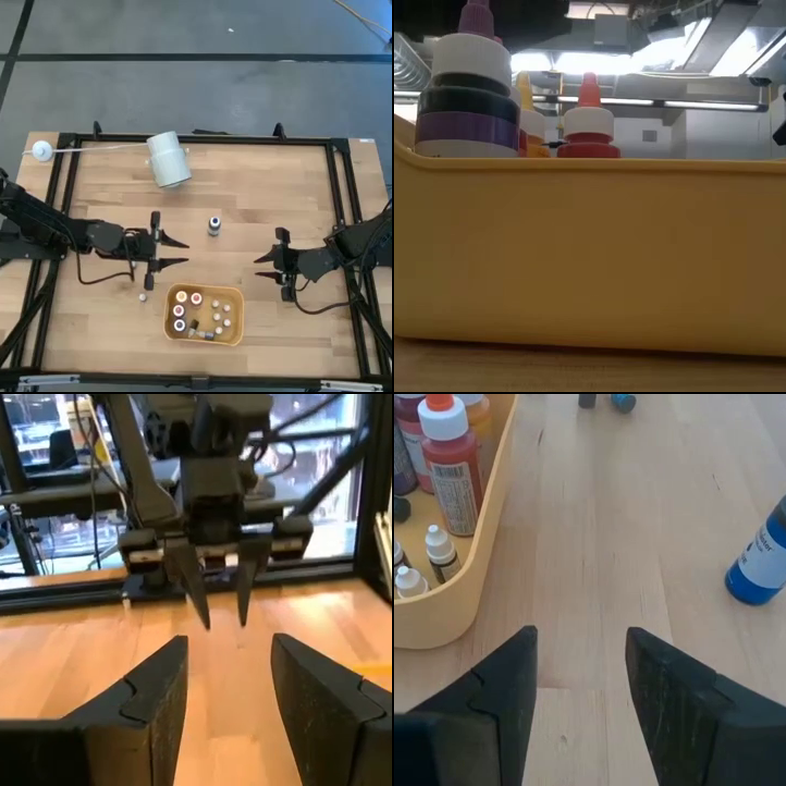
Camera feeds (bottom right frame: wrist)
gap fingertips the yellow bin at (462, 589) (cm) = 8
